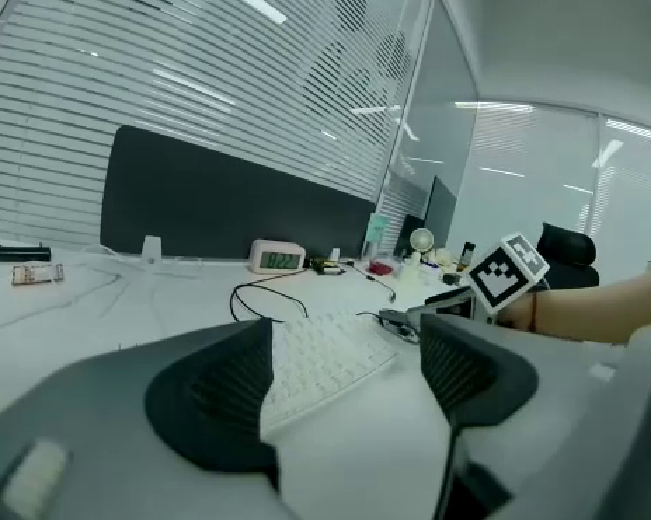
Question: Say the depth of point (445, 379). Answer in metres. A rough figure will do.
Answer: 0.07m

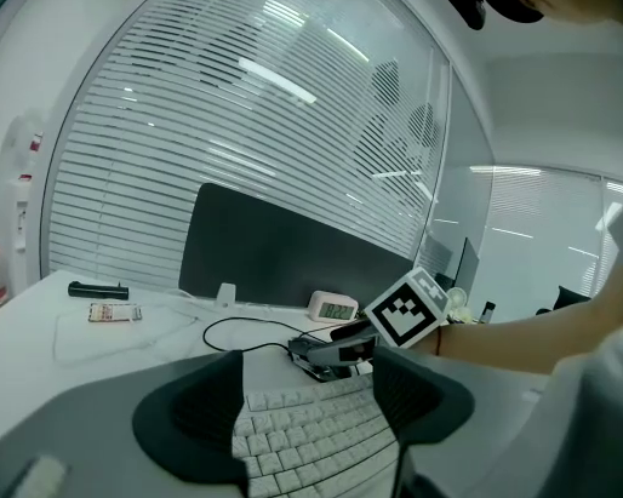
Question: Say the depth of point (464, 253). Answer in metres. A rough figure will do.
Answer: 0.78m

